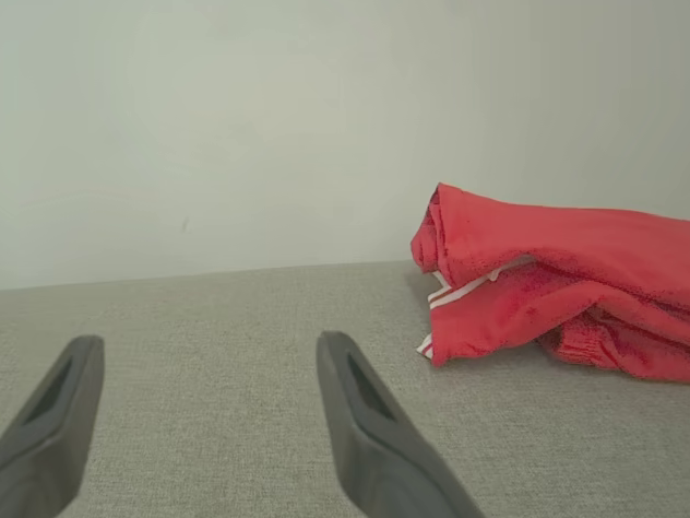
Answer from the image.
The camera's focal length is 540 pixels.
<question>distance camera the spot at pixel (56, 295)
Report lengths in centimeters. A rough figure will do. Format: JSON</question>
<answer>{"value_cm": 42}</answer>
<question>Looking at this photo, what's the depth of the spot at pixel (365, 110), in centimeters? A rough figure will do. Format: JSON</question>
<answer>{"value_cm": 61}</answer>
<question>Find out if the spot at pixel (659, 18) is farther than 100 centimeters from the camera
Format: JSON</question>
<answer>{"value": false}</answer>
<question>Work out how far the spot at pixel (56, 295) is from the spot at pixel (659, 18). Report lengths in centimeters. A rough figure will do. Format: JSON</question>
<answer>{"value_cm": 63}</answer>
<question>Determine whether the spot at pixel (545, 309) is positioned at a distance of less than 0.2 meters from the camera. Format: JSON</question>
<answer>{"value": false}</answer>
